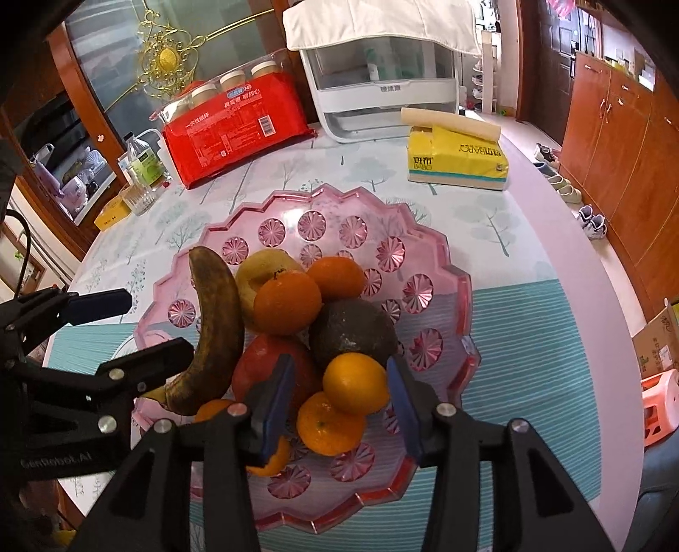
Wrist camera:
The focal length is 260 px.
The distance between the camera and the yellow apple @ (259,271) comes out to 0.19 m.
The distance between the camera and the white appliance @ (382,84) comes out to 0.30 m.
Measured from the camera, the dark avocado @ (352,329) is 0.15 m away.
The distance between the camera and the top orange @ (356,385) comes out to 0.12 m.
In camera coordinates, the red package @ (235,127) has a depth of 0.40 m.
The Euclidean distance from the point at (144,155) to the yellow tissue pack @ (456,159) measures 0.73 m.
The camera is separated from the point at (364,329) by 0.15 m.
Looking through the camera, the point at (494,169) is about 0.26 m away.
